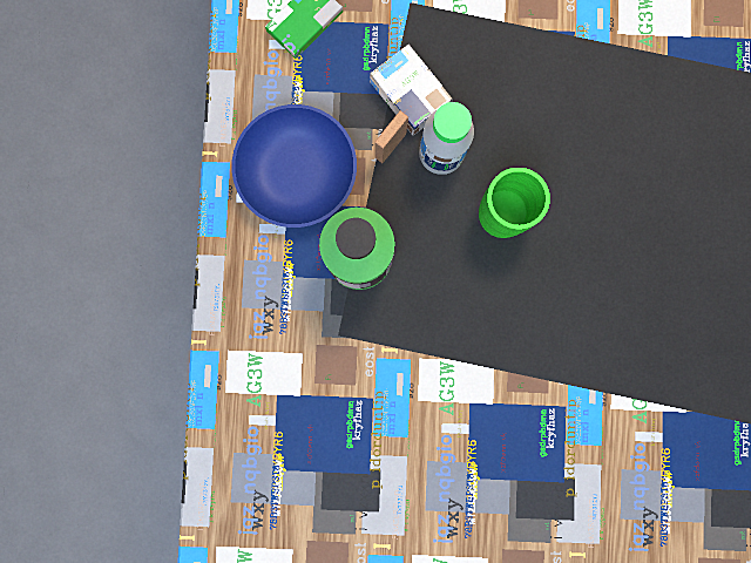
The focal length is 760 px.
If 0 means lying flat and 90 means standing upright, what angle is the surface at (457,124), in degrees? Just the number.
0

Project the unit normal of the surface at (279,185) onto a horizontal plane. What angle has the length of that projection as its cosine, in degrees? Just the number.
90

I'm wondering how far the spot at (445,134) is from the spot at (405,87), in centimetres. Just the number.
10.4

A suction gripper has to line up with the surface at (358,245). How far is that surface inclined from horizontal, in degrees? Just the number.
0

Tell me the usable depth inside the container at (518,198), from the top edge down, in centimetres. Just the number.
7.0

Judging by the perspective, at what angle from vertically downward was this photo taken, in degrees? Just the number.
4

